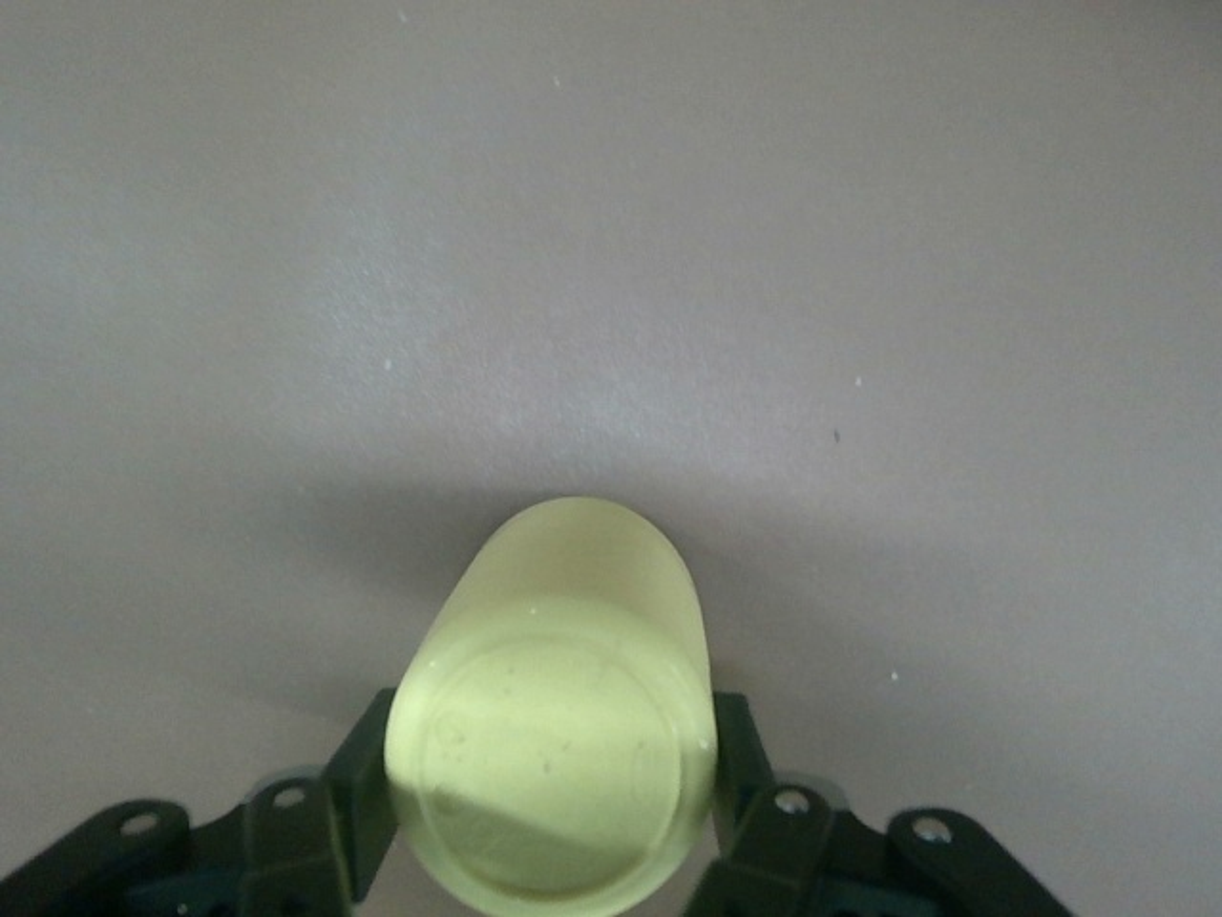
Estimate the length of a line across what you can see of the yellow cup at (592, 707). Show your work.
Actual size ≈ 5.4 cm
Edge pixels: (392, 707), (711, 707)
Size in pixels = 711 − 392 = 319 px
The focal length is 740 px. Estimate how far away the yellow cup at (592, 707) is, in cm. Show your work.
Depth = focal length × actual size ÷ size in pixels = 740 × 5.4 ÷ 319 = 12.5 cm
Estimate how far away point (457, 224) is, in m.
0.21
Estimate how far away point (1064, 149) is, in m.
0.21
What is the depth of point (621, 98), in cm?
20.8
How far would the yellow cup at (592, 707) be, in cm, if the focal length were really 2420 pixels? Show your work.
Depth = focal length × actual size ÷ size in pixels = 2420 × 5.4 ÷ 319 = 41.0 cm
